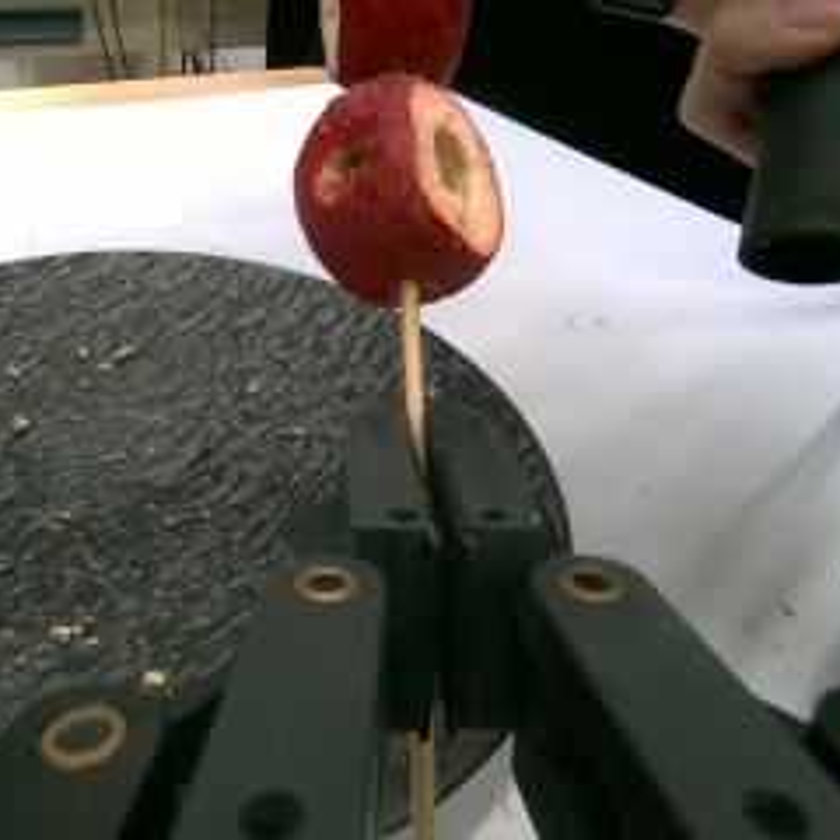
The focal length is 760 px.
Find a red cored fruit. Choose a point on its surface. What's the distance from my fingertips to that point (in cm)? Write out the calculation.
Where the fingertips would meet: at (401, 470), depth ≈ 11.4 cm
Red cored fruit: at (383, 36), depth ≈ 11.1 cm
Ahead = object depth - fingertip depth = 11.1 - 11.4 = -0.3 cm
Right of the fingertips ≈ -0.3 cm
Down from the fingertips ≈ -6.4 cm
Total distance = sqrt(ahead^2 + right^2 + down^2) = sqrt((-0.3)^2 + (-0.3)^2 + (-6.4)^2) = 6.4 cm
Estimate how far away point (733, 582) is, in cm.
22.0
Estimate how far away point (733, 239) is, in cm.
43.2
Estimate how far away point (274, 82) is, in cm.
55.1
